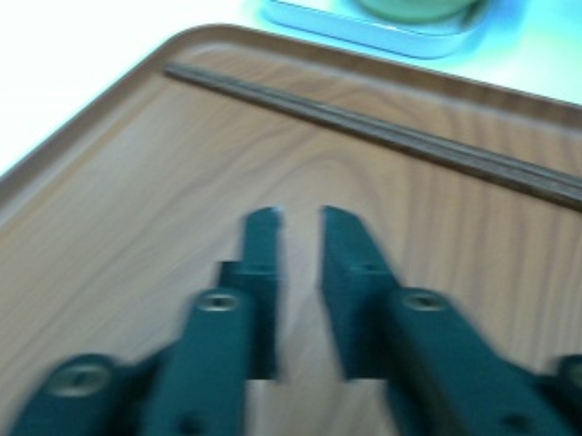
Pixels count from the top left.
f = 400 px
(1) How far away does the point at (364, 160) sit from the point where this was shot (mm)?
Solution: 188 mm
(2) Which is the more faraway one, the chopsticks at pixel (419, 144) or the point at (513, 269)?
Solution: the chopsticks at pixel (419, 144)
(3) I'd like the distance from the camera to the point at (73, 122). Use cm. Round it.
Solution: 19 cm
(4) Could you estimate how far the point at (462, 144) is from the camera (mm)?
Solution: 195 mm
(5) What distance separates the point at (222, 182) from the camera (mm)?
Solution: 179 mm
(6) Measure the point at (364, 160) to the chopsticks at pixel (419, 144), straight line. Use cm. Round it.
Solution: 3 cm
